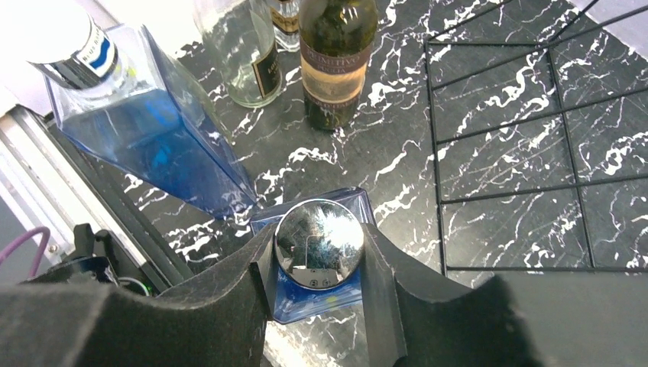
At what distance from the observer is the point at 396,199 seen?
445 millimetres

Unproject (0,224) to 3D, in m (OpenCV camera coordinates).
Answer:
(-0.423, 0.049, 0.428)

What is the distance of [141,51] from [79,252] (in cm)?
30.8

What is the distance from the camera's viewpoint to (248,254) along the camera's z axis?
0.337 feet

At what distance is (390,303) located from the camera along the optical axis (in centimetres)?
7.7

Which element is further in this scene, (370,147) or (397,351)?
(370,147)

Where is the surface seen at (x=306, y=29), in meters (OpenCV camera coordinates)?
(-0.017, -0.142, 0.298)

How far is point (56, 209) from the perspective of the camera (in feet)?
1.426

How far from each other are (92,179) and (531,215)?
59.6 cm

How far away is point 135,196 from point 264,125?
0.197 metres

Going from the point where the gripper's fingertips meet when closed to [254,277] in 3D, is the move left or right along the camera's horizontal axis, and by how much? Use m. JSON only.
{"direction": "left", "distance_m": 0.018}

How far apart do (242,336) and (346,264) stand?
55 mm

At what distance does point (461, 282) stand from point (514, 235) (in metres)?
0.098

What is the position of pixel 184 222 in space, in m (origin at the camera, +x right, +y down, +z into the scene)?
(-0.183, 0.046, 0.432)

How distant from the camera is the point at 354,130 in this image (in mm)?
469

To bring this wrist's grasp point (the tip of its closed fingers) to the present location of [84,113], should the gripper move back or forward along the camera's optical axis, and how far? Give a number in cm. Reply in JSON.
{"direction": "forward", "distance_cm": 2.0}

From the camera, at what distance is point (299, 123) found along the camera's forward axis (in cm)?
47.0

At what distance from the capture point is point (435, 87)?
1.580 feet

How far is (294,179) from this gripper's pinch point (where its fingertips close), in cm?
30.4

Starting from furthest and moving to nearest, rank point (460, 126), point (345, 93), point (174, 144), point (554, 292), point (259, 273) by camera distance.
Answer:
point (460, 126)
point (345, 93)
point (174, 144)
point (259, 273)
point (554, 292)

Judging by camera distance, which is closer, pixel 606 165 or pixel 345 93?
pixel 345 93

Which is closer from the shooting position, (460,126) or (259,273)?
(259,273)

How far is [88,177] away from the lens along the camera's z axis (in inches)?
17.58

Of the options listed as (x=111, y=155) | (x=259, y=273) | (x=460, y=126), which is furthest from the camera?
(x=460, y=126)

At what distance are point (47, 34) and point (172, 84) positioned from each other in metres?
0.062

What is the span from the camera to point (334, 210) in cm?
12.6

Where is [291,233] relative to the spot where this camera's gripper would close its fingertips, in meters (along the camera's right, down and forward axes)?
(-0.011, -0.002, -0.025)
